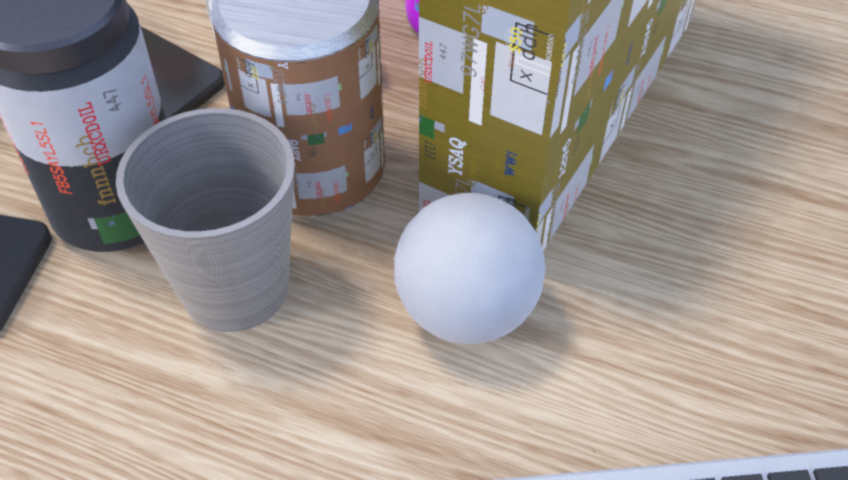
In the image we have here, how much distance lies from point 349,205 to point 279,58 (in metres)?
0.103

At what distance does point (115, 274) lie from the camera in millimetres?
466

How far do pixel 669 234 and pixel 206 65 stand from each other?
0.895 feet

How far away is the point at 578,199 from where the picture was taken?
49.8 cm

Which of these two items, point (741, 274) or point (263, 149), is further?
point (741, 274)

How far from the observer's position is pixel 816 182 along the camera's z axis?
506 mm

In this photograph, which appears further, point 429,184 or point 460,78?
point 429,184

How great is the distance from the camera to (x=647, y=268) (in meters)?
0.470

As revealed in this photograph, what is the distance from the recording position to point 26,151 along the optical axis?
0.420 meters

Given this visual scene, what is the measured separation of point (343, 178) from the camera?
1.537 ft

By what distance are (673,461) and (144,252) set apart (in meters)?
0.266

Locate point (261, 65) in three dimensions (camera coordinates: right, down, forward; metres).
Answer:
(-0.069, -0.074, 0.409)

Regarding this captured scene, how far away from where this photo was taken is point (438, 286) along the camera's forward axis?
15.66 inches

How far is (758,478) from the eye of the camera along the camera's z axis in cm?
38.3

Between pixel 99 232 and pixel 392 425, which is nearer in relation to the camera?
pixel 392 425

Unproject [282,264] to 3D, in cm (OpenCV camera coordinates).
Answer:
(-6.3, 1.1, 42.8)

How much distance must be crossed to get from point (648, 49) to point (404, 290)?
0.198 m

